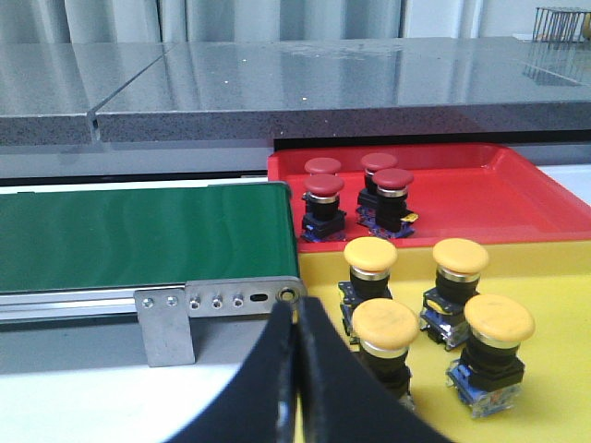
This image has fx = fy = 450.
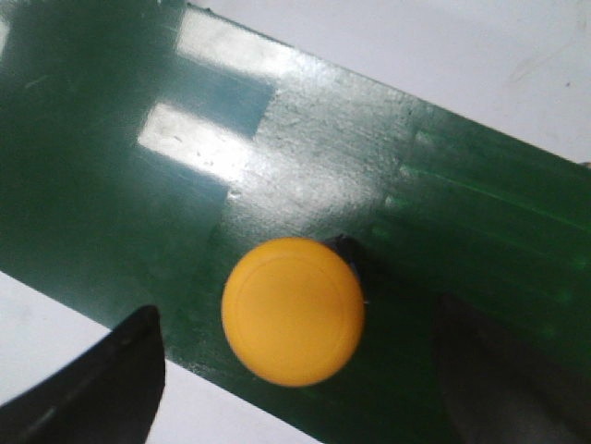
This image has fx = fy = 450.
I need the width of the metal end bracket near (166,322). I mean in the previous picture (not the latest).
33 millimeters

